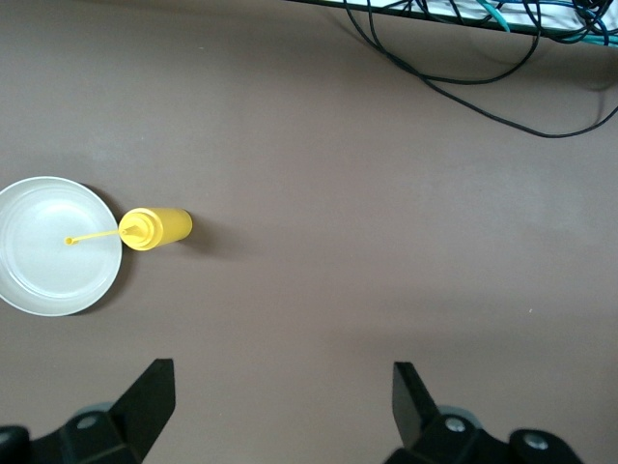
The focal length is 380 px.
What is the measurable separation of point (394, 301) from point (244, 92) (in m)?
0.39

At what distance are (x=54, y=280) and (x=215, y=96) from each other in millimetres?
359

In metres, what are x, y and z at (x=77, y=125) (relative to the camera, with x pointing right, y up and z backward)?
(-0.341, 0.158, -0.540)

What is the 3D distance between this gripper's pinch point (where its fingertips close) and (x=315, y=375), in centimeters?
44.4

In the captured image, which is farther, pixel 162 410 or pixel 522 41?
pixel 522 41

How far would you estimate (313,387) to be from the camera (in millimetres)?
579

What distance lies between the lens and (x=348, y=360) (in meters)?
0.58

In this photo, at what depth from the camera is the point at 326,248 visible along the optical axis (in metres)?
0.57

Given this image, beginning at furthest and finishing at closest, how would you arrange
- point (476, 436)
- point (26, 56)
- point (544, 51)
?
point (544, 51), point (26, 56), point (476, 436)

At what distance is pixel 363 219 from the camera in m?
0.57

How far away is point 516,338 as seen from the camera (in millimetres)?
591

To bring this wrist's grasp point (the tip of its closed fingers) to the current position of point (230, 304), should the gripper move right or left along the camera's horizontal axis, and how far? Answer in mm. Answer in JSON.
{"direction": "left", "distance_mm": 112}

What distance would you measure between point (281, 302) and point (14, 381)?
416 millimetres

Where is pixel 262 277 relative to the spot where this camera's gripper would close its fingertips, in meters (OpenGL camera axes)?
(-0.063, -0.007, -0.401)

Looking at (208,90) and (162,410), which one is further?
(208,90)

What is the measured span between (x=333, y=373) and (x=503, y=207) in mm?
370

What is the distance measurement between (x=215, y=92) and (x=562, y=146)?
0.54 m

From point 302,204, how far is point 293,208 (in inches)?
0.61

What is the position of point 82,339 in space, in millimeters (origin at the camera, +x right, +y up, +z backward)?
(-345, -160, -557)

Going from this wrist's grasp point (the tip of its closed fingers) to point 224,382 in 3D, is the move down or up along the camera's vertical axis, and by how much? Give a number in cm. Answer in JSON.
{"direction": "down", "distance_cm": 16.9}

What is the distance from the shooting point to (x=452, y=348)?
1.925ft

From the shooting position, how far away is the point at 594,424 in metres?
0.60

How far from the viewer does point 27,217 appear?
0.54 meters

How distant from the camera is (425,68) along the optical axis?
0.56 meters

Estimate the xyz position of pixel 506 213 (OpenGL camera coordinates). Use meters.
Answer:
(0.304, 0.032, -0.580)

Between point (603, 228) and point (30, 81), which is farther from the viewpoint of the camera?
point (603, 228)

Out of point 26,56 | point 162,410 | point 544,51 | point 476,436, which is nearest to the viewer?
point 476,436
